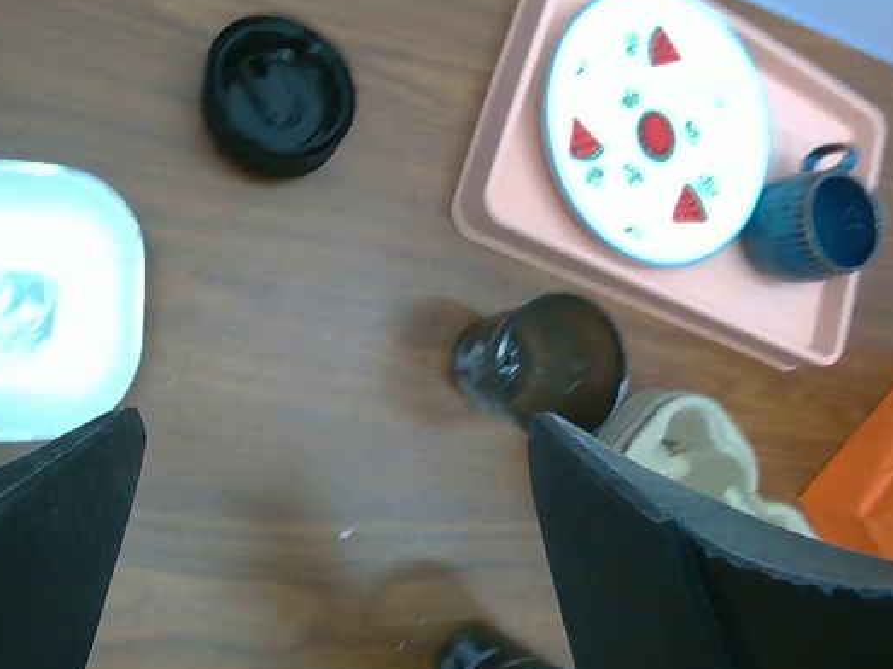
> Forward distance along the gripper's axis, fingertips to the black lid at (277, 82)? Reply in plain English.
Approximately 29.1 centimeters.
> left/right distance from the fingertips to the black lid at (277, 82)
Reply in plain English.
My estimate is 4.5 centimeters left.
